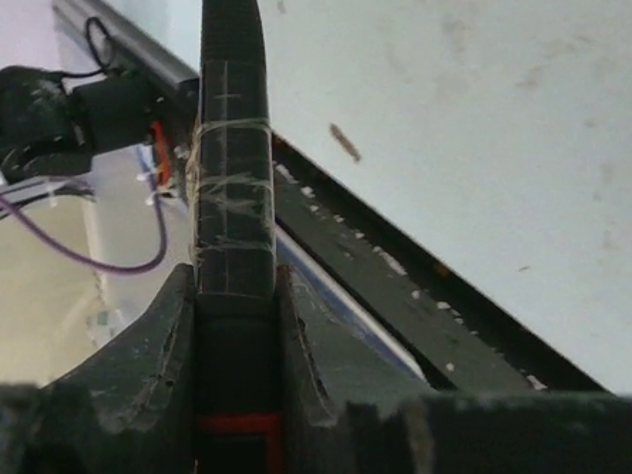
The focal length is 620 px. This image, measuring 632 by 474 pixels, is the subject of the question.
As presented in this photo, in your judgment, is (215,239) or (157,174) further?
(157,174)

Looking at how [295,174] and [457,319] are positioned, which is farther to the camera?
[295,174]

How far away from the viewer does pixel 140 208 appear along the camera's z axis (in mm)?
672

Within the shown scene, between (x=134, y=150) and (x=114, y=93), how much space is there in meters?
0.14

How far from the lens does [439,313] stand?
1.030 feet

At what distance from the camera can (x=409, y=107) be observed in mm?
284

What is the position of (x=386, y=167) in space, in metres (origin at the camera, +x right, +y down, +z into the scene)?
(0.034, -0.035, 0.311)

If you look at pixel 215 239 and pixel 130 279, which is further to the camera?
pixel 130 279

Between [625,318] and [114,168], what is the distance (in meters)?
0.61

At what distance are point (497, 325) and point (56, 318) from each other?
0.88 meters

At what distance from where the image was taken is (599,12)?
0.20 meters

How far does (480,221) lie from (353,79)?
95mm

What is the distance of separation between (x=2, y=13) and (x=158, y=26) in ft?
1.12

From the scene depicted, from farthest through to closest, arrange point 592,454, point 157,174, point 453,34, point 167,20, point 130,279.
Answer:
point 130,279 > point 157,174 > point 167,20 > point 453,34 > point 592,454

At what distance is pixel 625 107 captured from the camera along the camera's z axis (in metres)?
0.21

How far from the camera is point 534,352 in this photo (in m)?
0.28

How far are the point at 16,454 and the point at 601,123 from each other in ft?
0.72

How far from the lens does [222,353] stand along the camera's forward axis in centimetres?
11.2

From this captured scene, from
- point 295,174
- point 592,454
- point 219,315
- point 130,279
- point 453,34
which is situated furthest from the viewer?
point 130,279

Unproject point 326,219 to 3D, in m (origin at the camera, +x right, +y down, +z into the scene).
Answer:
(0.005, -0.011, 0.368)

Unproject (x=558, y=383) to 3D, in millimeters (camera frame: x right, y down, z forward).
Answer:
(100, 60, 272)

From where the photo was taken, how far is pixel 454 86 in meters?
0.26

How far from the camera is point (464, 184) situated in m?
0.27
